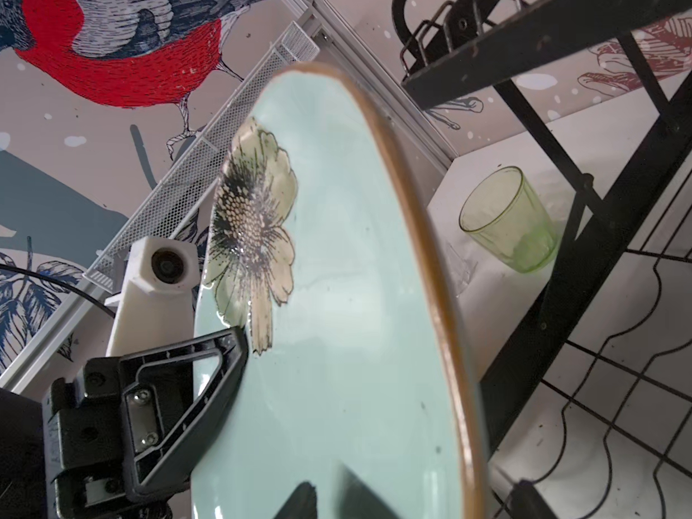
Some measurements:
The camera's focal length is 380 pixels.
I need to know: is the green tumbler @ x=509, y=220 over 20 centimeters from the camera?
Yes.

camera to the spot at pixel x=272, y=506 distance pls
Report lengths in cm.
13.5 centimeters.

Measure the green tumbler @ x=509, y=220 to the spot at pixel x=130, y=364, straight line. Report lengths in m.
0.315 meters.

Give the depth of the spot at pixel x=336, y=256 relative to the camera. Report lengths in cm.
10.5 centimeters.

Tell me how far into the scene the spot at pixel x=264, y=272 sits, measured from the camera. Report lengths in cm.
16.1 centimeters.

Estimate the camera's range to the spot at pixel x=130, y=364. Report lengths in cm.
21.2 centimeters.

